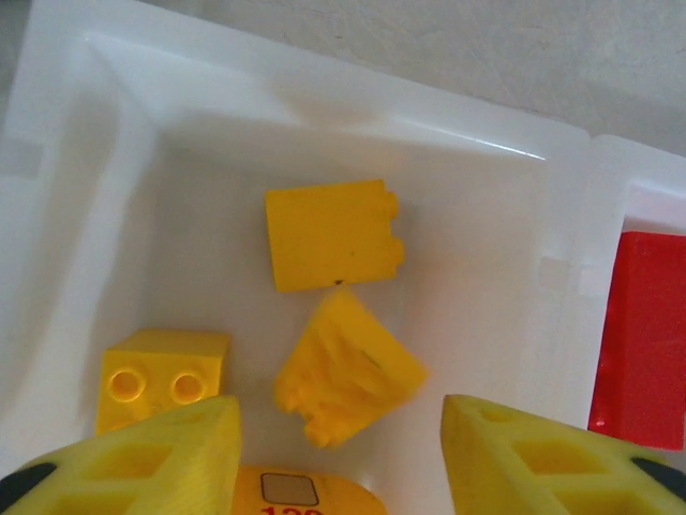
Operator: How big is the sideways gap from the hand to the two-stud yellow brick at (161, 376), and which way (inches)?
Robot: 1.9 inches left
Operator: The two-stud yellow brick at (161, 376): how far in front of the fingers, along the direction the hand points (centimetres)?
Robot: approximately 2.3 centimetres
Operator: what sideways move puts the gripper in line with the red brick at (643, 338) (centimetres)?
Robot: 9.0 centimetres right
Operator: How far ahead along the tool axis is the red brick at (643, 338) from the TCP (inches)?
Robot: approximately 1.3 inches
